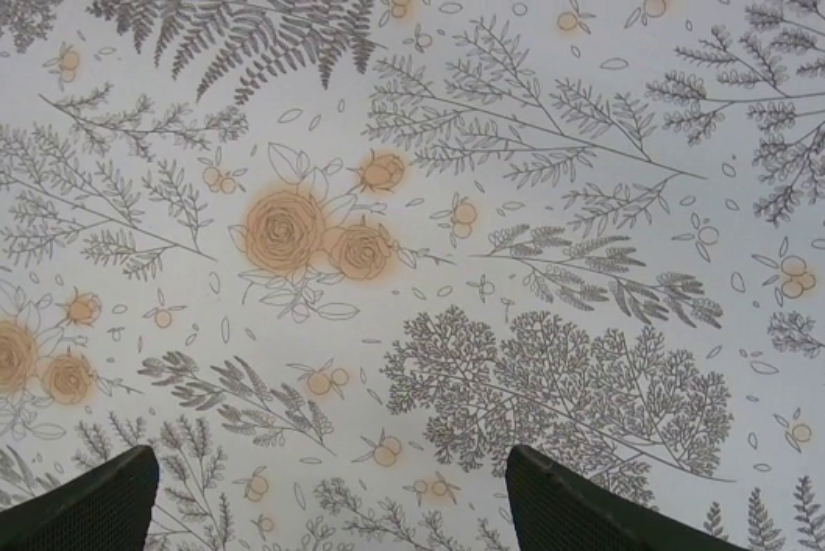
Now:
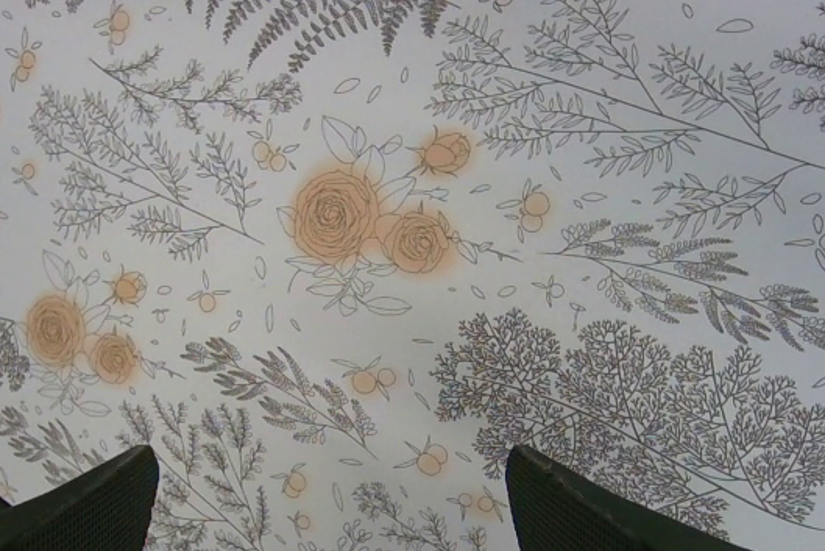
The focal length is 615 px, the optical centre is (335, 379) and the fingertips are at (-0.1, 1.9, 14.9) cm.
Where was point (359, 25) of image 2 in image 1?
[298, 63]
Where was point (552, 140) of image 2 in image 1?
[474, 158]
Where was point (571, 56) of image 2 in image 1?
[484, 88]
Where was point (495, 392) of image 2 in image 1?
[440, 383]
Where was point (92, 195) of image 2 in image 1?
[44, 222]
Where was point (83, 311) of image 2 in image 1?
[35, 334]
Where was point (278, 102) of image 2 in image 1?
[226, 131]
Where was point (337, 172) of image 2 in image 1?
[284, 192]
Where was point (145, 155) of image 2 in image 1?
[98, 182]
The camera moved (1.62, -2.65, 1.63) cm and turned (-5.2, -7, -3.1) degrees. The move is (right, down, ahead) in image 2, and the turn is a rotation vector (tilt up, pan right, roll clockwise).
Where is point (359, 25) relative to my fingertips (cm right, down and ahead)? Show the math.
Same point in image 1: (298, 63)
Lens distortion: small
Corrected for the turn = (298, 63) rotated by (5.2, 7, 3.1) degrees = (393, -11)
Parallax in y = -11 - 25 = -36 px
Pixels from centre = -11 - 379 = -390 px
Depth = (focal length · move down - pixels from centre · move ahead) / parallax = (615 · (-2.65) - (-390) · 1.63) / (-36) = (-1629.75 - (-635.7)) / (-36) = -994.05 / (-36) = 27.6 cm
Right of the camera ≈ 1.1 cm
Down from the camera ≈ -16.1 cm
From the fingertips = (right, down, depth) - fingertips = (1.1, -16.1, 27.6) - (-0.1, 1.9, 14.9) = (1.2, -18.0, 12.7) cm
If I closed now, would that point be between the fingertips? no
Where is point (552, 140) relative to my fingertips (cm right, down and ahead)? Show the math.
Same point in image 1: (474, 158)
Lens distortion: small
Corrected for the turn = (474, 158) rotated by (5.2, 7, 3.1) degrees = (577, 93)
Parallax in y = 93 - 140 = -47 px
Pixels from centre = 93 - 379 = -286 px
Depth = (focal length · move down - pixels from centre · move ahead) / parallax = (615 · (-2.65) - (-286) · 1.63) / (-47) = (-1629.75 - (-466.18)) / (-47) = -1163.57 / (-47) = 24.8 cm
Right of the camera = (x - centre x) · depth / focal length = (552 - 335) · 24.8 / 615 = 8.8 cm
Down from the camera = (y - centre y) · depth / focal length = (140 - 379) · 24.8 / 615 = -9.6 cm
From the fingertips = (right, down, depth) - fingertips = (8.8, -9.6, 24.8) - (-0.1, 1.9, 14.9) = (8.9, -11.5, 9.9) cm
If I closed now, would that point be between the fingertips? no
